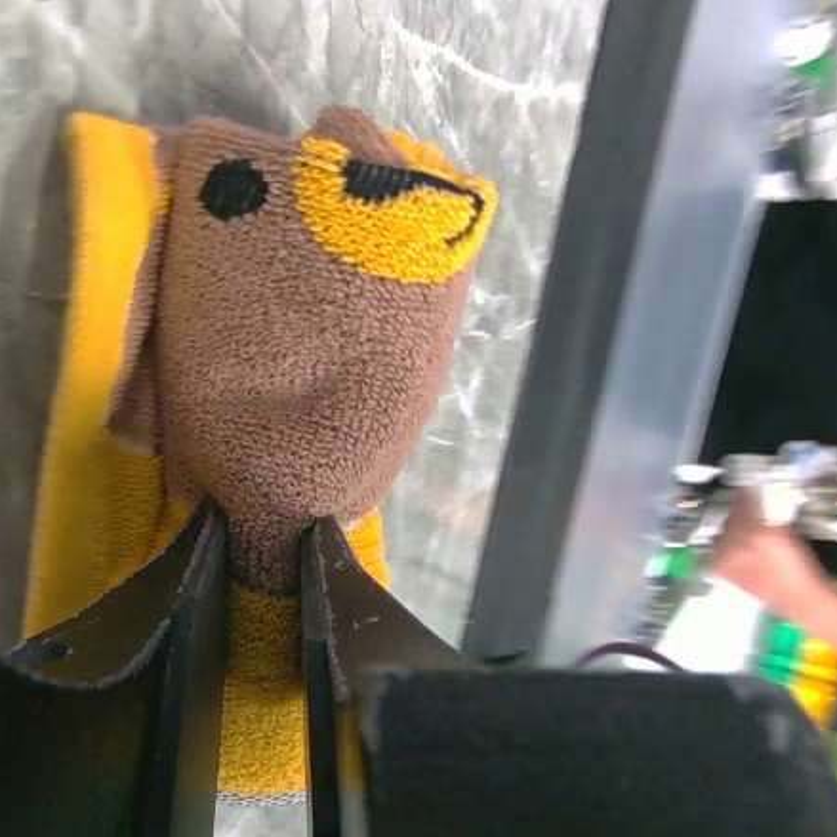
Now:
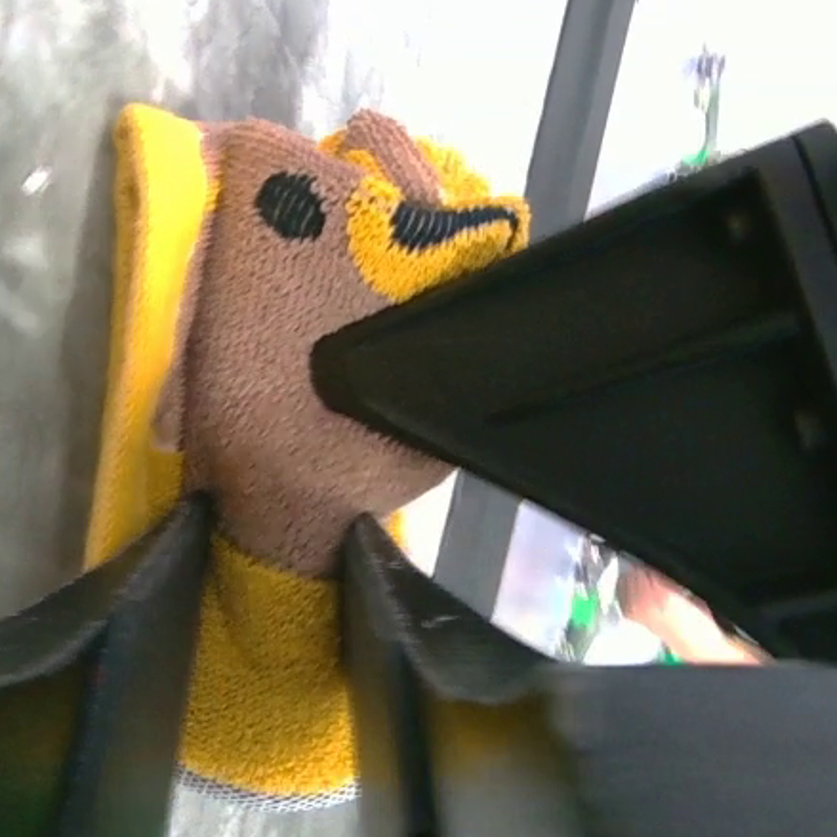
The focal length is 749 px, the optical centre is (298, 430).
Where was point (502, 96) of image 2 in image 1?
[537, 50]
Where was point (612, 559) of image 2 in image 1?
[708, 514]
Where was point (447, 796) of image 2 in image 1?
on the gripper
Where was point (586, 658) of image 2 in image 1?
[678, 616]
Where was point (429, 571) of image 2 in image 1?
[476, 546]
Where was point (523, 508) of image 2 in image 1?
[590, 473]
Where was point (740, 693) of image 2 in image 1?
on the gripper
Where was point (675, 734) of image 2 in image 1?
on the gripper
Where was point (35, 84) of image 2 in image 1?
out of view
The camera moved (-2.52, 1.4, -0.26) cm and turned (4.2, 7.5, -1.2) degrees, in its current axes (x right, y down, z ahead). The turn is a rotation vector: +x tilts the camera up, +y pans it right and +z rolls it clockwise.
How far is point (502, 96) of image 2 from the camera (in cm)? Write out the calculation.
In image 1: (537, 50)
Lens distortion: small
Without the rotation = (537, 50) rotated by (-4.2, -7.5, 1.2) degrees = (434, 131)
Parallax in x = 434 - 502 = -68 px
Pixels from centre = 434 - 298 = 136 px
Depth = (focal length × move right - pixels from centre × move ahead) / parallax = (749 × (-2.52) - 136 × (-0.26)) / (-68) = (-1887.48 - (-35.36)) / (-68) = -1852.12 / (-68) = 27.2 cm
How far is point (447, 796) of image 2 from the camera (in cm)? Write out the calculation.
In image 1: it moves with the camera, so can't triangulate
Depth ≈ 5.6 cm
